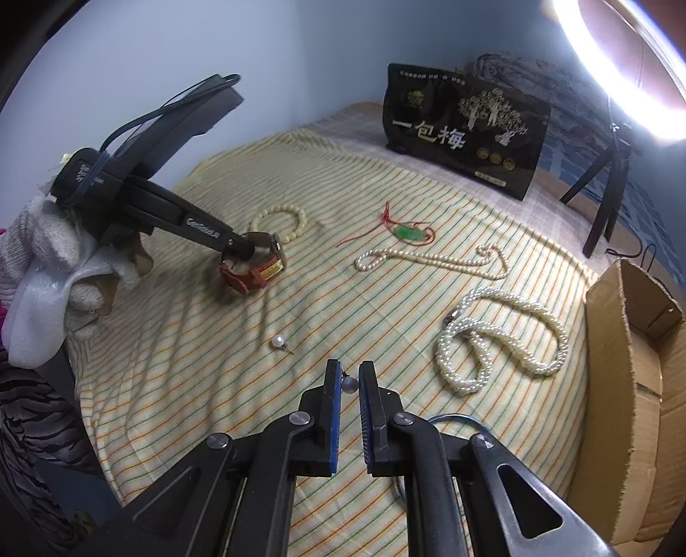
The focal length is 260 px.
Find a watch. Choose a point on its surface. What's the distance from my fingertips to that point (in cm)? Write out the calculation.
Where the fingertips would meet: at (347, 370), depth ≈ 12.9 cm
Watch: at (251, 275), depth ≈ 19.8 cm
Forward = object depth − fingertip depth = 19.8 − 12.9 = 6.9 cm
Right of the fingertips ≈ -7.5 cm
Down from the fingertips ≈ -5.4 cm
Distance = √(forward² + right² + down²) = √(6.9² + (-7.5)² + (-5.4)²) = 11.5 cm
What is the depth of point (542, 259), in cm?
22.1
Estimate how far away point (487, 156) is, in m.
0.282
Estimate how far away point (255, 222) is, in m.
0.260
